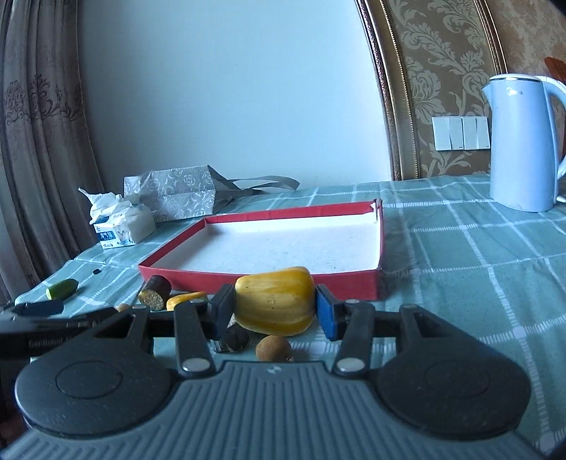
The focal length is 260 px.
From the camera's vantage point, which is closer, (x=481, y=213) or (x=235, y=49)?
(x=481, y=213)

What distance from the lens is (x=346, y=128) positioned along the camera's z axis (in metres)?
0.717

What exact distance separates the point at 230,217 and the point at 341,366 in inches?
17.18

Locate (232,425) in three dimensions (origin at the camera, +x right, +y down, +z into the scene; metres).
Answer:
(-0.008, 0.037, 0.038)

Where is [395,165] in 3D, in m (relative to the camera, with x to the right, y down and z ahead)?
(0.318, -0.157, 0.623)

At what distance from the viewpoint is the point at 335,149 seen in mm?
753

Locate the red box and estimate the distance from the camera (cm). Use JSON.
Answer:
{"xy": [353, 283], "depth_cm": 22.8}

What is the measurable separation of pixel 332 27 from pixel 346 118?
0.951 feet

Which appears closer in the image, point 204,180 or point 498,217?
point 498,217

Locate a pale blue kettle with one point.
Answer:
[520, 141]

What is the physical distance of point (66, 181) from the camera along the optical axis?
855mm

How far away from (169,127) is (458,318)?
101.8 centimetres

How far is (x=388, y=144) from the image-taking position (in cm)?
61.1

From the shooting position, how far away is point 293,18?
62.0 cm

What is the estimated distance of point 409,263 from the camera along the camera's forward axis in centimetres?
27.3

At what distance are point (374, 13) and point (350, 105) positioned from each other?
29.3cm

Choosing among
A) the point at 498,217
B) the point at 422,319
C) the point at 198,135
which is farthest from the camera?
the point at 198,135

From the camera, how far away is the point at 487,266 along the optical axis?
219mm

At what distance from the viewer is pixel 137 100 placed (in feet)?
2.941
